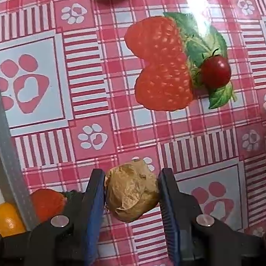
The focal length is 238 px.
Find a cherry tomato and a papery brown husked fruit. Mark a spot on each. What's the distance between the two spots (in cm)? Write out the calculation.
Cherry tomato: pixel (215, 71), depth ≈ 15.9 cm
Papery brown husked fruit: pixel (131, 194), depth ≈ 10.6 cm
Difference in the image plane ≈ 9.1 cm
Depth difference = 15.9 - 10.6 = 5.3 cm
Distance = sqrt(difference in the image plane^2 + depth difference^2) = sqrt(9.1^2 + 5.3^2) = 10.5 cm
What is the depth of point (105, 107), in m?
0.16
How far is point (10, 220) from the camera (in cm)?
12.4
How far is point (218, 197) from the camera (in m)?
0.17
